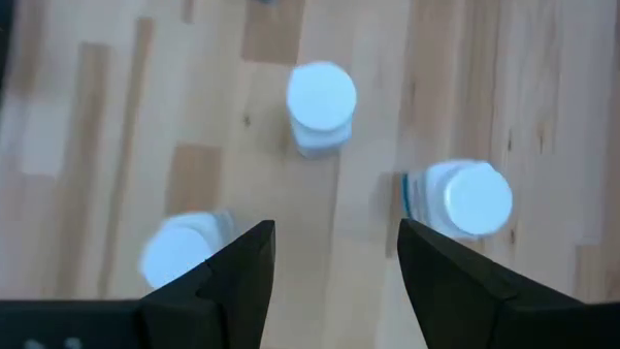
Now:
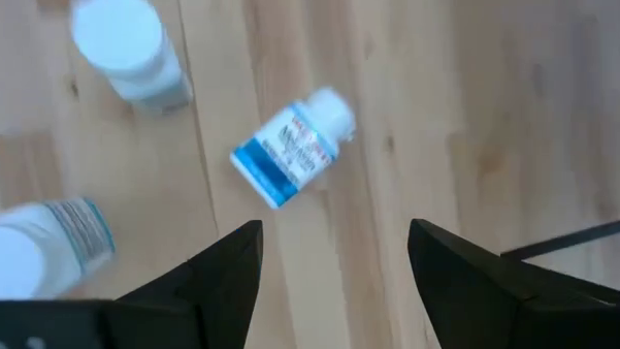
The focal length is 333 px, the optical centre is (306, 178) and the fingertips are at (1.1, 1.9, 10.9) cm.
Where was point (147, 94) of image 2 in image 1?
[317, 145]
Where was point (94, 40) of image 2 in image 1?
[302, 100]
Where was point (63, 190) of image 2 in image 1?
[215, 199]
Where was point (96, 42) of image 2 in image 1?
[303, 102]
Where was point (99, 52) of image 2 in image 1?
[302, 109]
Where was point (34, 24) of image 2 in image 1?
[237, 67]
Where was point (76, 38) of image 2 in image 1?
[289, 94]
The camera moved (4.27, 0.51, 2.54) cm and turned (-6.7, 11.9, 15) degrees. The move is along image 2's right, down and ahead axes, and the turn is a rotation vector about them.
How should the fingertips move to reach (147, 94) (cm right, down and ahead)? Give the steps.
Same point in image 1: (317, 145)
Lens distortion: small
Without the rotation = (317, 145) rotated by (6.7, -11.9, -15) degrees = (233, 112)
Parallax in x = 233 - 147 = 86 px
Pixels from centre = 233 - 306 = -73 px
Depth = (focal length * move right - pixels from centre * move ahead) / parallax = (333 * 4.27 - (-73) * 2.54) / 86 = (1421.91 - (-185.42)) / 86 = 1607.33 / 86 = 18.7 cm
Right of the camera = (x - centre x) * depth / focal length = (147 - 306) * 18.7 / 333 = -8.9 cm
Down from the camera = (y - centre y) * depth / focal length = (94 - 178) * 18.7 / 333 = -4.7 cm
Offset = (right, down, depth) - fingertips = (-8.9, -4.7, 18.7) - (1.1, 1.9, 10.9) = (-10.0, -6.6, 7.8) cm
Would closing now pinch that exact spot? no
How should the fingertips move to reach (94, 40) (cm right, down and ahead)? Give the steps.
Same point in image 1: (302, 100)
Lens distortion: small
Without the rotation = (302, 100) rotated by (6.7, -11.9, -15) degrees = (204, 68)
Parallax in x = 204 - 94 = 110 px
Pixels from centre = 204 - 306 = -102 px
Depth = (focal length * move right - pixels from centre * move ahead) / parallax = (333 * 4.27 - (-102) * 2.54) / 110 = (1421.91 - (-259.08)) / 110 = 1680.99 / 110 = 15.3 cm
Right of the camera: about -9.9 cm
Down from the camera: about -6.4 cm
Offset = (right, down, depth) - fingertips = (-9.9, -6.4, 15.3) - (1.1, 1.9, 10.9) = (-11.0, -8.3, 4.4) cm
Would closing now pinch that exact spot? no
